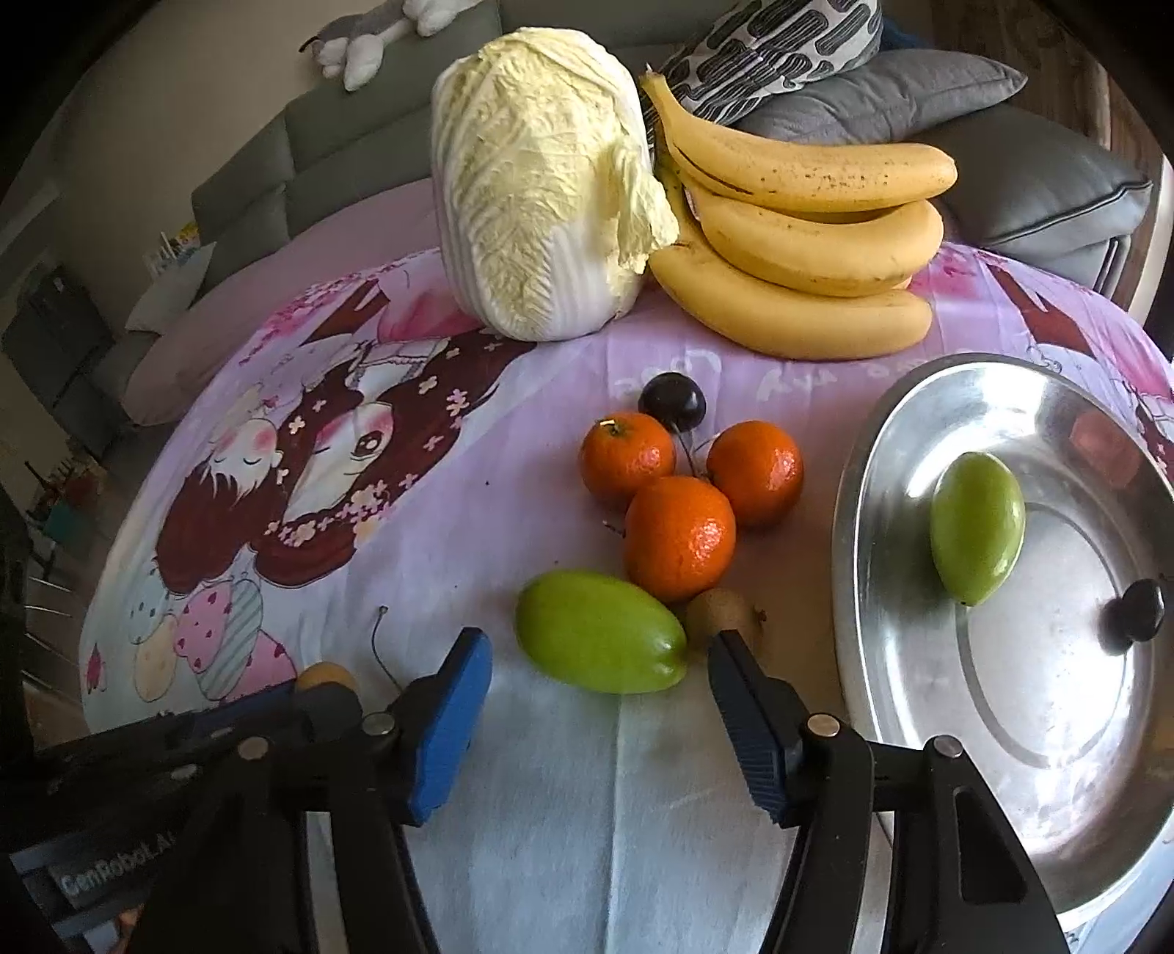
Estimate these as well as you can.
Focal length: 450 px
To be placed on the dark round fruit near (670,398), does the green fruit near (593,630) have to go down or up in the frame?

Up.

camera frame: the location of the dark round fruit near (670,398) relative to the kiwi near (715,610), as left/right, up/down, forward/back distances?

Left: 0 cm, up: 8 cm, forward: 5 cm.

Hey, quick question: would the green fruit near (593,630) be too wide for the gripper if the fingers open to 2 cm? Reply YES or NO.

YES.

